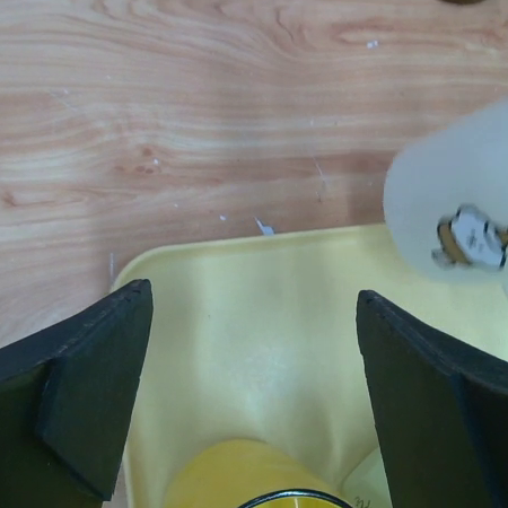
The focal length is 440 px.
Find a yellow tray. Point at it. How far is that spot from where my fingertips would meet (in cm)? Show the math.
Where the fingertips would meet: pixel (253, 297), depth: about 14.9 cm
Yellow tray: pixel (254, 357), depth: about 25.6 cm
Forward = object depth - fingertip depth = 25.6 - 14.9 = 10.7 cm
Right of the fingertips: about 0.0 cm
Down from the fingertips: about 4.8 cm
Distance = sqrt(forward^2 + right^2 + down^2) = sqrt(10.7^2 + 0.0^2 + 4.8^2) = 11.7 cm
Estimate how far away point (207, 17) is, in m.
0.279
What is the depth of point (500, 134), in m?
0.163
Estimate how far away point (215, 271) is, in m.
0.255
